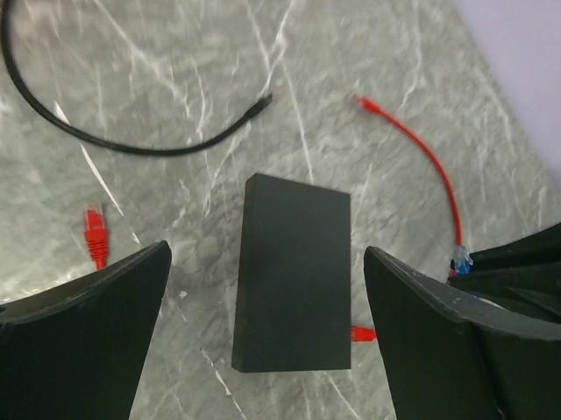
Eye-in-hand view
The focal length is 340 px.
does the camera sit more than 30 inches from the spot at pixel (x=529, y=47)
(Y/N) N
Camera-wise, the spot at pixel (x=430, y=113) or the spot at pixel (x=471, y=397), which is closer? the spot at pixel (x=471, y=397)
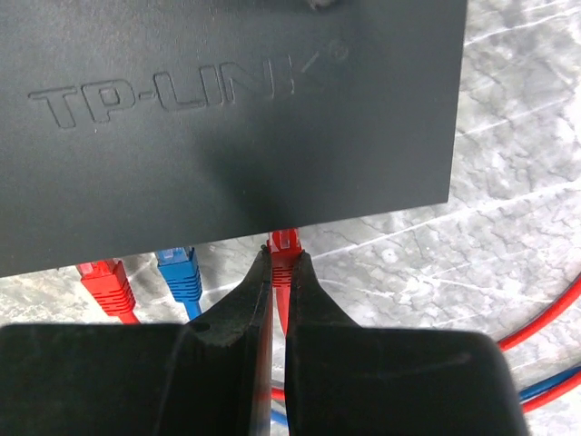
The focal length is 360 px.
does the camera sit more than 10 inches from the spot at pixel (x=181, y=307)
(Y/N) N
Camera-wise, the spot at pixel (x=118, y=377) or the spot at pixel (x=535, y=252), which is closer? the spot at pixel (x=118, y=377)
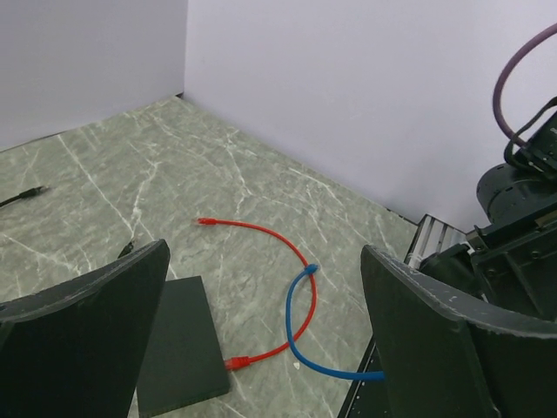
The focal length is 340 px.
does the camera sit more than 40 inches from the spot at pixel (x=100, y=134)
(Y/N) N
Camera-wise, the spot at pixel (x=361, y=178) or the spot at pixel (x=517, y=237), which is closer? the spot at pixel (x=517, y=237)
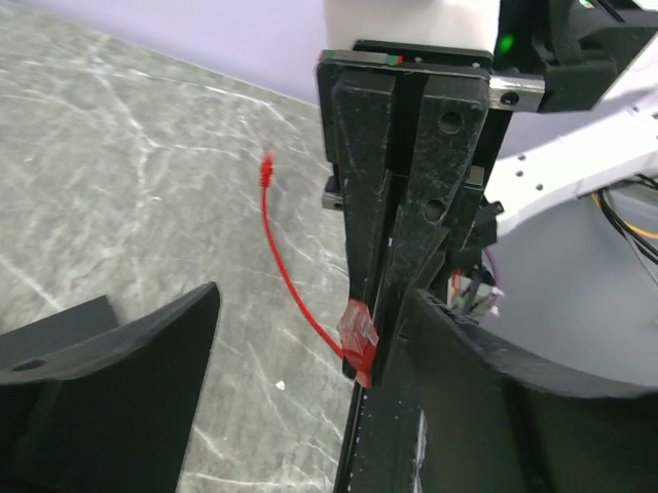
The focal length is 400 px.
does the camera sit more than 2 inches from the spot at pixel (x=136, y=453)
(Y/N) Y
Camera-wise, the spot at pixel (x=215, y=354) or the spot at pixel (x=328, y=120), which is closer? the spot at pixel (x=328, y=120)
